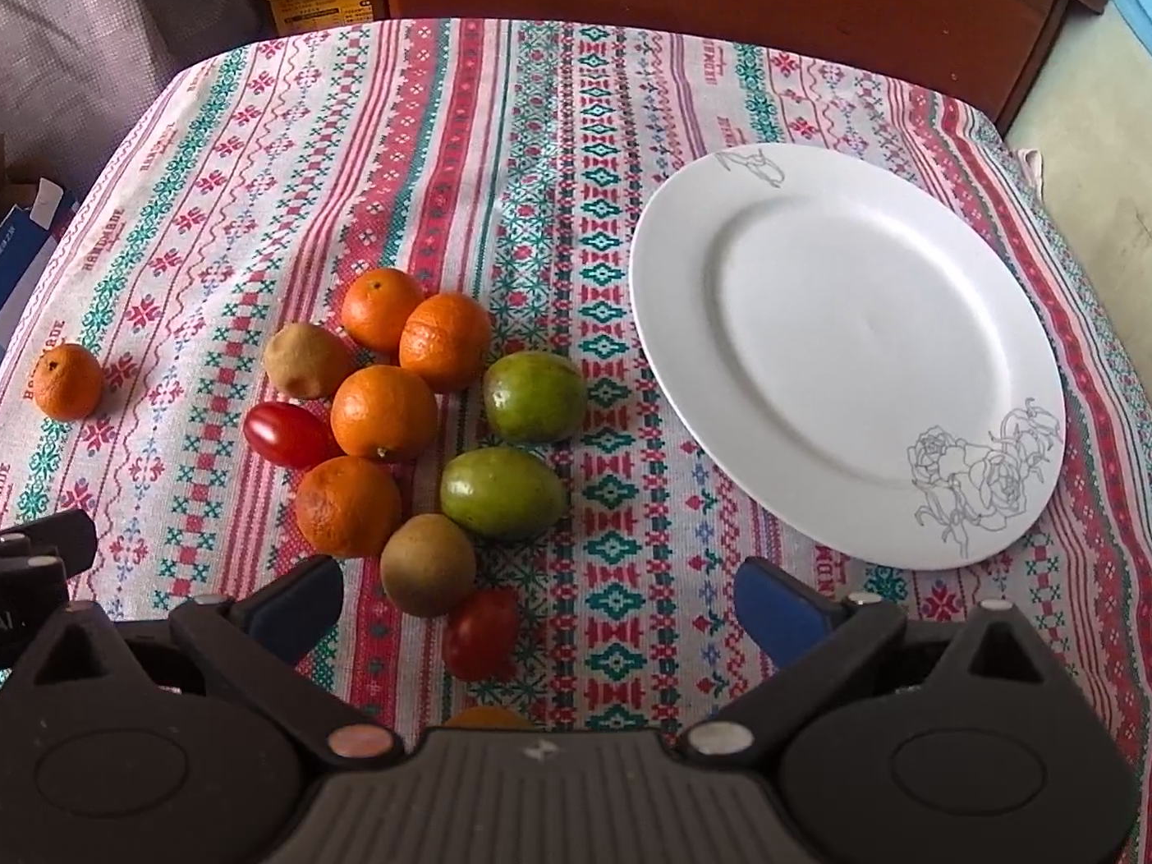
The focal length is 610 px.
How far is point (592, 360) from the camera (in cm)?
21.1
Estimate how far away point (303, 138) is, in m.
0.27
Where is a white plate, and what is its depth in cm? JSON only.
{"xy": [833, 334], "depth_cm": 21.7}
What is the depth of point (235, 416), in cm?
19.8
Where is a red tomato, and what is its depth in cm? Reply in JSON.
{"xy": [481, 631], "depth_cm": 15.4}
